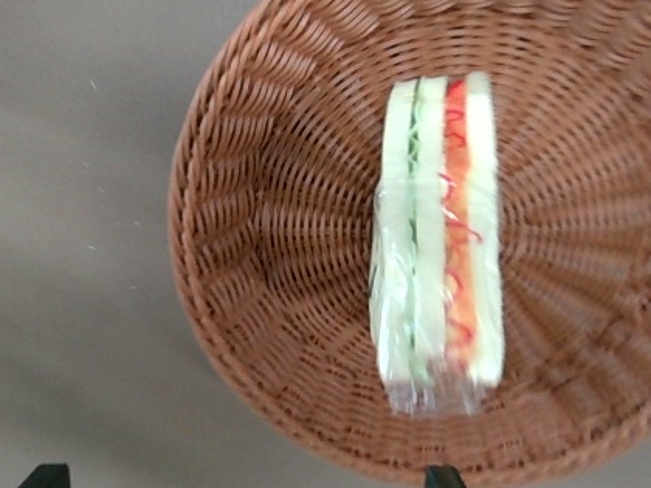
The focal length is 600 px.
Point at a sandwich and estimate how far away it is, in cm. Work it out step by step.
Position in the image: (437, 251)
Opposite edges: (373, 246), (500, 242)
Span in the image = sqrt((500 - 373)^2 + (246 - 242)^2) = 127 px
Actual span: about 5.4 cm
Depth = focal length * actual span / span in the image = 600 * 5.4 / 127 = 25.5 cm
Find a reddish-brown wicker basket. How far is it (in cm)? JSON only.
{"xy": [262, 213], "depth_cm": 34.9}
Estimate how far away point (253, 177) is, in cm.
33.9
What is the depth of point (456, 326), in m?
0.243
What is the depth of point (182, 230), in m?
0.314
